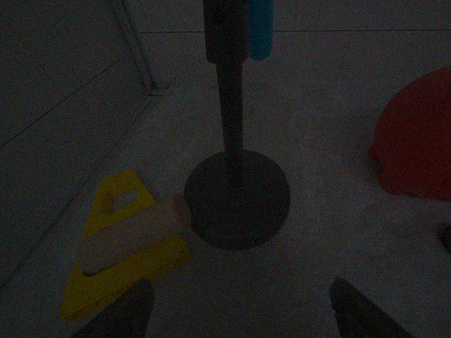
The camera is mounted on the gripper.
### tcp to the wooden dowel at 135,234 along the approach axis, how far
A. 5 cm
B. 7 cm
A

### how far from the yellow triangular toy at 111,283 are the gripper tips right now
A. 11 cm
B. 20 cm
A

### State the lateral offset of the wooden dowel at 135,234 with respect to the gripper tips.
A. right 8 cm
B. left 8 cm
B

